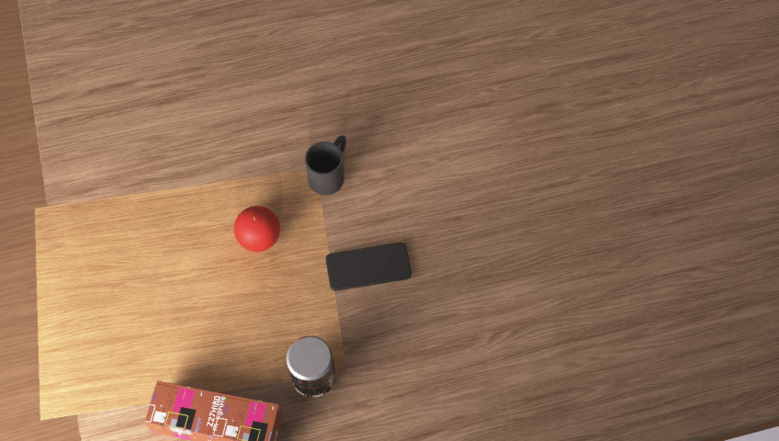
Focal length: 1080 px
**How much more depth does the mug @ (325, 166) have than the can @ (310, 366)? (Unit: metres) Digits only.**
0.27

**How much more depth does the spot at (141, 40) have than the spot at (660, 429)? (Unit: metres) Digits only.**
0.31

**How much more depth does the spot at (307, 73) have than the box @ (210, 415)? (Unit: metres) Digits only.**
0.34

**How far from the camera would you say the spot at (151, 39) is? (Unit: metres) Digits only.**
2.09

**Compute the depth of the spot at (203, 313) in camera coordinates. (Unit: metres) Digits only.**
1.85

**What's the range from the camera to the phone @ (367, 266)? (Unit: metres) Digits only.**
1.88

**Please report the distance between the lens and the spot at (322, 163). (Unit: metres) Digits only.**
1.97

